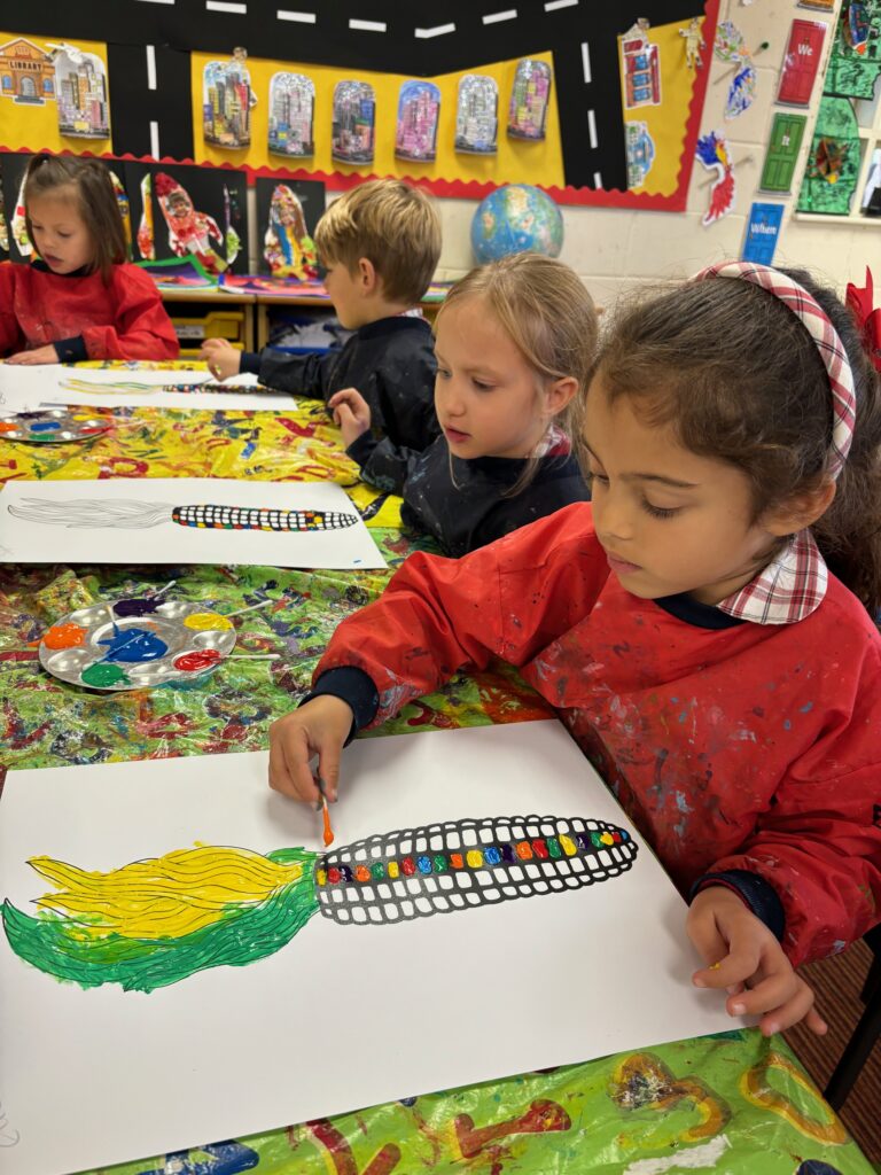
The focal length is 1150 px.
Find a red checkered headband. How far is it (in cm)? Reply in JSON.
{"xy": [823, 345], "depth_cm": 92.9}
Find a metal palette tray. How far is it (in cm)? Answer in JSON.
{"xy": [135, 643], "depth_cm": 111.3}
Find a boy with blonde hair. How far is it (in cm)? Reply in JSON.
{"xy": [376, 313], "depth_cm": 185.5}
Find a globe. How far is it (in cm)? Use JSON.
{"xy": [516, 224], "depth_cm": 316.8}
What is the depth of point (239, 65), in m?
2.960
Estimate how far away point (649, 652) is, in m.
1.041
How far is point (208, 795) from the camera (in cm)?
95.5
